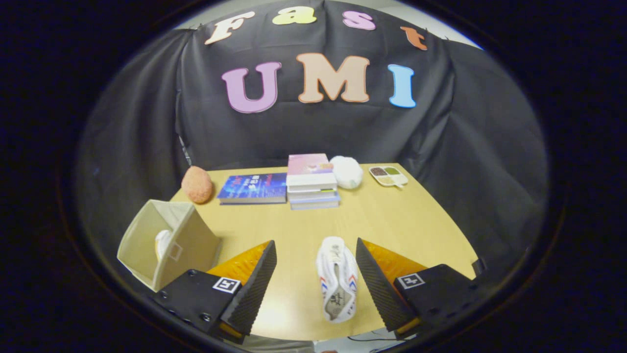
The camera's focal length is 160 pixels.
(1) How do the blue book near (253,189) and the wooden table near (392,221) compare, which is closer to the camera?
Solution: The wooden table.
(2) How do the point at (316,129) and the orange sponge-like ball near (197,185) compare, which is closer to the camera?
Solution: The orange sponge-like ball near (197,185).
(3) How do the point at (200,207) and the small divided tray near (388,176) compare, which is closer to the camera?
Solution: The point at (200,207).
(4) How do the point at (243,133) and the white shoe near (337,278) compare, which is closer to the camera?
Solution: The white shoe near (337,278).
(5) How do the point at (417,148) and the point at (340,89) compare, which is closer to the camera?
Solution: The point at (340,89).
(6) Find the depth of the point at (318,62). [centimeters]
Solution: 57.0 centimeters.
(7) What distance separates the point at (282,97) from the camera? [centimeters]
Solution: 67.7 centimeters.
